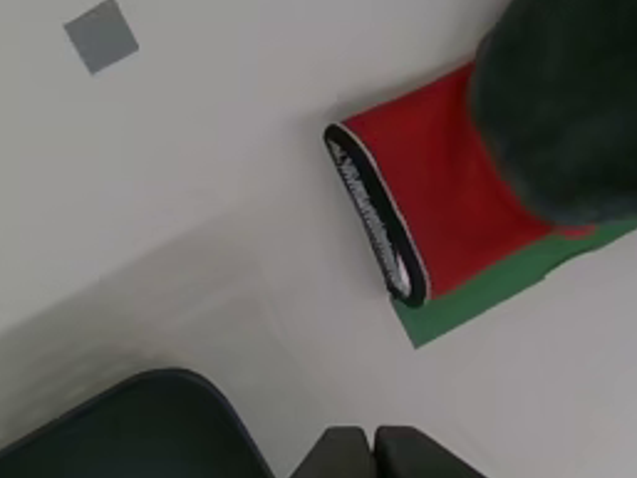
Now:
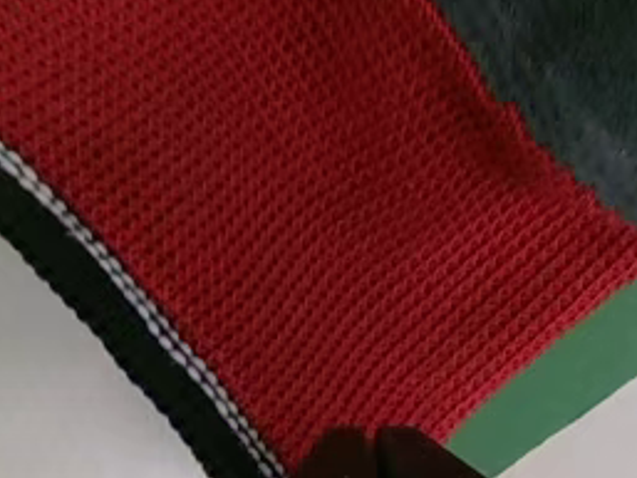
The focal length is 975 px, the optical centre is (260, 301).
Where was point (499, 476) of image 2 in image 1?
[477, 313]
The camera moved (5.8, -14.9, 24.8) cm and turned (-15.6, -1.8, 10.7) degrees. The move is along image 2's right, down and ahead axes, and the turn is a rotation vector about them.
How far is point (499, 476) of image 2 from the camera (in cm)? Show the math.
Match in image 1: (477, 313)
Lens distortion: small
Without the rotation = (477, 313) rotated by (15.6, 1.8, -10.7) degrees = (492, -4)
Shift in y = -4 - 476 = -480 px
Pixels from centre = -4 - 301 = -305 px
Depth = (focal length × move down - pixels from centre × move ahead) / shift = (975 × (-14.9) - (-305) × 24.8) / (-480) = (-14527.5 - (-7564)) / (-480) = -6963.5 / (-480) = 14.5 cm
